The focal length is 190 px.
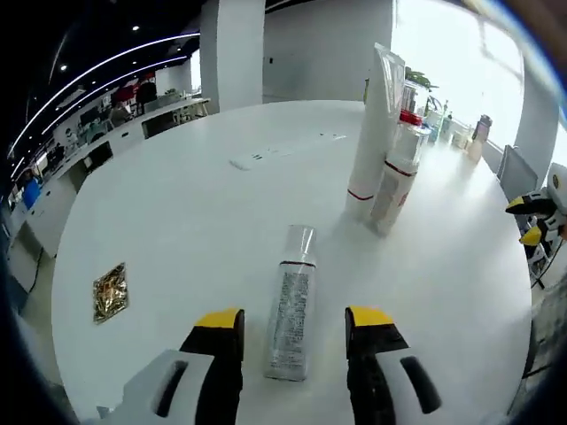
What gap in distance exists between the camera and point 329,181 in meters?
0.266

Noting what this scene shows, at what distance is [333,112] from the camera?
701 millimetres

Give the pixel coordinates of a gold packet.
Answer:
(110, 290)

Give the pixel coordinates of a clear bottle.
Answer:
(291,302)

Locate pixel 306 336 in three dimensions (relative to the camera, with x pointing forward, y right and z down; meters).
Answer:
(0.100, 0.009, 0.069)

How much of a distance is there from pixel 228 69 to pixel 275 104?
1723 millimetres

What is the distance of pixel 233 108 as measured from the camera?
2.058m

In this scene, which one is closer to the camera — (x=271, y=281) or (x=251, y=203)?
(x=271, y=281)

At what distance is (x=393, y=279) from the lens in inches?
6.06

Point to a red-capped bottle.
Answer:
(396,173)

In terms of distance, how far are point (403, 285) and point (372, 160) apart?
12.0cm

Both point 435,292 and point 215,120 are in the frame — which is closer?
point 435,292

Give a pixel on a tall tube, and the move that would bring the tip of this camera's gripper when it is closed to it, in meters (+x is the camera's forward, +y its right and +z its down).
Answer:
(374,132), offset (0.011, 0.073, -0.129)

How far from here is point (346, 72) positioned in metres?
1.718

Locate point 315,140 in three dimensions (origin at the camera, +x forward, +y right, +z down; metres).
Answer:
(0.398, 0.055, -0.193)

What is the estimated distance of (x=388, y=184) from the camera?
147 millimetres

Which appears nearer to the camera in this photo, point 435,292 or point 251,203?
point 435,292

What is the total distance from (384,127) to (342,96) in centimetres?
252.5

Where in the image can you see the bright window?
(452, 66)

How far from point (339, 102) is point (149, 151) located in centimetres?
109.2

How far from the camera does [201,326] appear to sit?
8.0 centimetres

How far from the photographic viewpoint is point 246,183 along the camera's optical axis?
0.851 feet

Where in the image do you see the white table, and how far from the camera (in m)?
[195,221], 0.203 m
